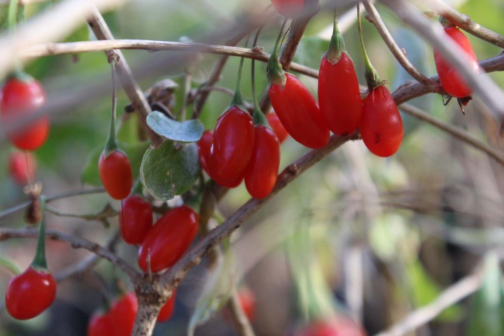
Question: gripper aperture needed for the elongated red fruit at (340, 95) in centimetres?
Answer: The span of the elongated red fruit at (340, 95) from edge to edge is 0.8 cm.

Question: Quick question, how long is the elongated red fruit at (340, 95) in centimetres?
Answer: The real-world length of the elongated red fruit at (340, 95) comes to approximately 1.6 cm.

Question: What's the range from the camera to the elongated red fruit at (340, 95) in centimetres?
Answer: The picture puts the elongated red fruit at (340, 95) at a depth of 12.2 cm.

